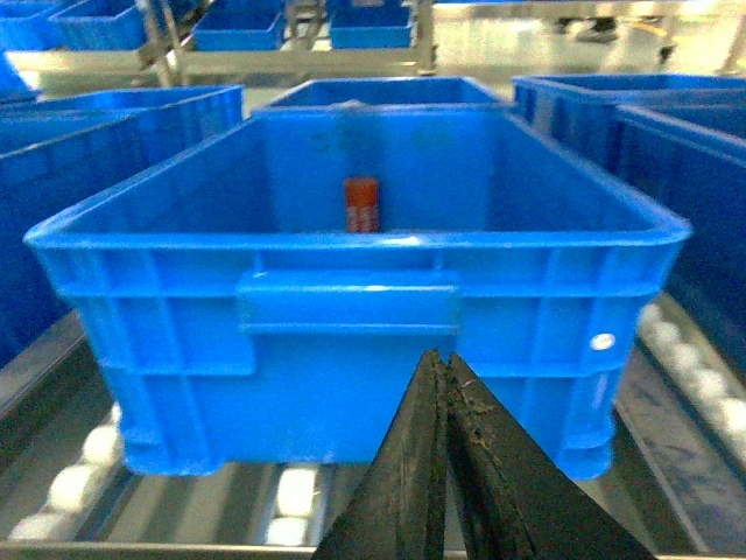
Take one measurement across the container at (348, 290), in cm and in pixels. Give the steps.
Physical span ≈ 29.7 cm
Opposite edges: (57, 288), (656, 293)
Span in the image = √((656 − 57)² + (293 − 288)²) = 599 px
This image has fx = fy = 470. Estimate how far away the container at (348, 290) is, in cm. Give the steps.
Depth = focal length × physical span ÷ span in the image = 470 × 29.7 ÷ 599 = 23.3 cm
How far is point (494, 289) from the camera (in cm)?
21.9
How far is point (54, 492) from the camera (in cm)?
32.0
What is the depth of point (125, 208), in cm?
29.6
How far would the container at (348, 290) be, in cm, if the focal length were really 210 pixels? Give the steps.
Depth = focal length × physical span ÷ span in the image = 210 × 29.7 ÷ 599 = 10.4 cm
